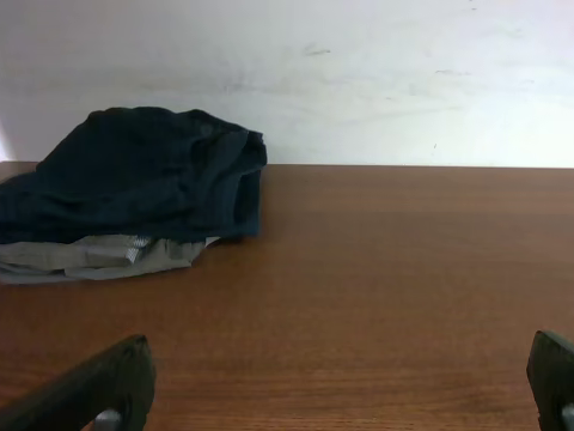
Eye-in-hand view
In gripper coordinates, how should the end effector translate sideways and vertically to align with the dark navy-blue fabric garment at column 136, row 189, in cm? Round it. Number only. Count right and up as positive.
(-20, -7)
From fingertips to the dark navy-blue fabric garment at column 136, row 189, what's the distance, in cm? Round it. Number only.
34
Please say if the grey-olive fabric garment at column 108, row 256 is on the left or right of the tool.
left
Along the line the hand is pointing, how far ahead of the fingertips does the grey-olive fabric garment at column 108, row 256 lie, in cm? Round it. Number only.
23
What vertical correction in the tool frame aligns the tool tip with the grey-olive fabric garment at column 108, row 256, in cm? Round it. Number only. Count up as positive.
-12
